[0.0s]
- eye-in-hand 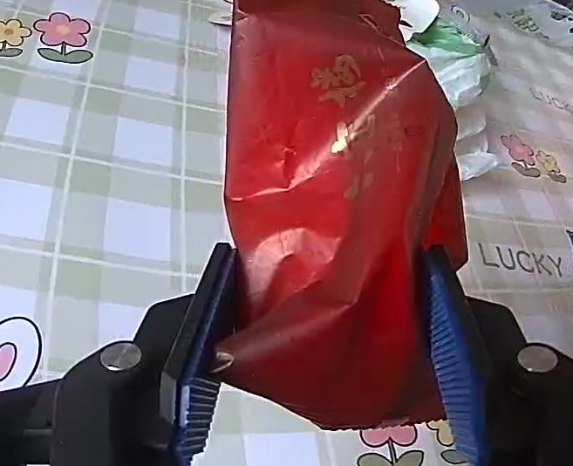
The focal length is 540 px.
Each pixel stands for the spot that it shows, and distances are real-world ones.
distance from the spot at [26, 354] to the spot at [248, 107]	17 centimeters
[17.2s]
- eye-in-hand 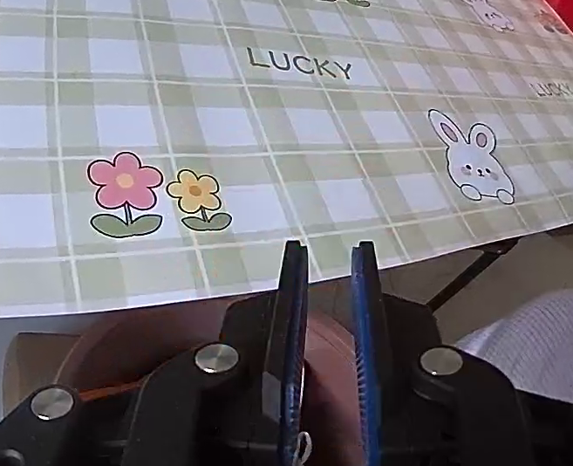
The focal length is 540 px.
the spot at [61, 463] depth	6 centimeters
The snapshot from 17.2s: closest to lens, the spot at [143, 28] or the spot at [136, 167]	the spot at [136, 167]
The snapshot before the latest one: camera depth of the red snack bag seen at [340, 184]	11 centimeters
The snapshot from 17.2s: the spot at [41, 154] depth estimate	27 centimeters
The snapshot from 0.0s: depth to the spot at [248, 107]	12 centimeters
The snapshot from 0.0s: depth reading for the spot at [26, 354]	22 centimeters
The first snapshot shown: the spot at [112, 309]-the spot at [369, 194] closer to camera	the spot at [369, 194]
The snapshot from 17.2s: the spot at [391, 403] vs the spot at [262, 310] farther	the spot at [262, 310]
